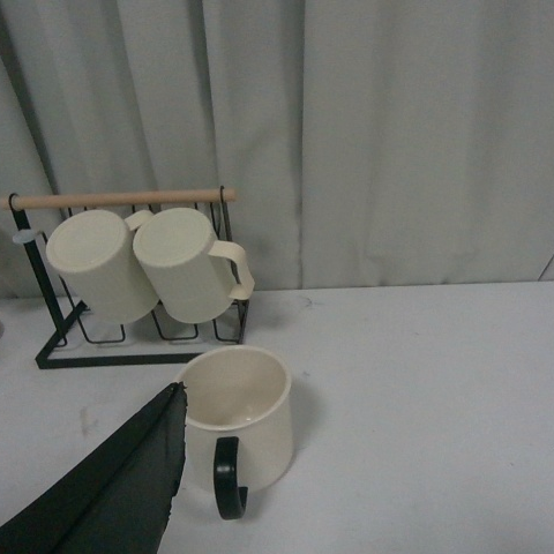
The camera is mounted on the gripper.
Image vertical correction to aim the jaws at the cup at [256, 420]: down
the cup at [256, 420] ahead of fingertips along the gripper's pointing direction (inches): 6.0
the cup at [256, 420] lateral side vs the fingertips: left
